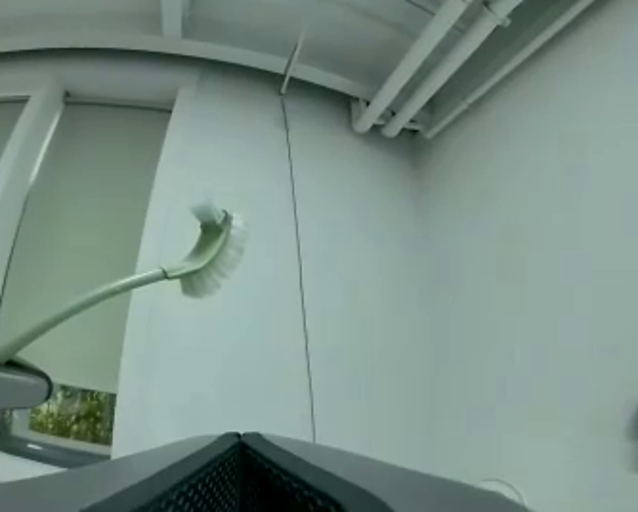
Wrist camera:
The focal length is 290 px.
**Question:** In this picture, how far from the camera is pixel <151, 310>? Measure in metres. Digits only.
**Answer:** 1.01

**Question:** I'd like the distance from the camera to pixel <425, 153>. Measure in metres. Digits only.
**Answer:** 1.93

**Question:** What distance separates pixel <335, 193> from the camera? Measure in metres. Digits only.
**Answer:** 1.56

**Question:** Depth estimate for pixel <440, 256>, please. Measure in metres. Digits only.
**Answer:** 1.68

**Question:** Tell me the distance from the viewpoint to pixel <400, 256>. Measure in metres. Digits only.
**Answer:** 1.62

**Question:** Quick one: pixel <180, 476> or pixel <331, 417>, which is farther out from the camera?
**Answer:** pixel <331, 417>

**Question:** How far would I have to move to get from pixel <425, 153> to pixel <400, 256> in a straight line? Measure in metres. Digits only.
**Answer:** 0.80

